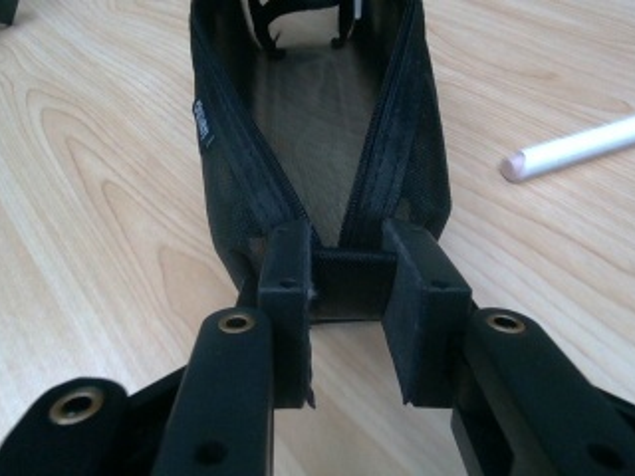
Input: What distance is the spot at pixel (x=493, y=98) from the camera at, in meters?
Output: Around 0.237 meters.
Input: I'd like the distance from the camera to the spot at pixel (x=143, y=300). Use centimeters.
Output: Approximately 17.5 centimeters.
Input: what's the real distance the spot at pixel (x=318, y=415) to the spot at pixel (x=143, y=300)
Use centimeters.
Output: Somewhere around 8.5 centimeters.
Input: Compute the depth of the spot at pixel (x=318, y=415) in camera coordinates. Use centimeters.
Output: 14.5 centimeters from the camera.
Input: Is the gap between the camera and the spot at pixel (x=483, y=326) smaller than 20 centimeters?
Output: Yes.
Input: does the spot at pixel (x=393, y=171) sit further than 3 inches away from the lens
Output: Yes.
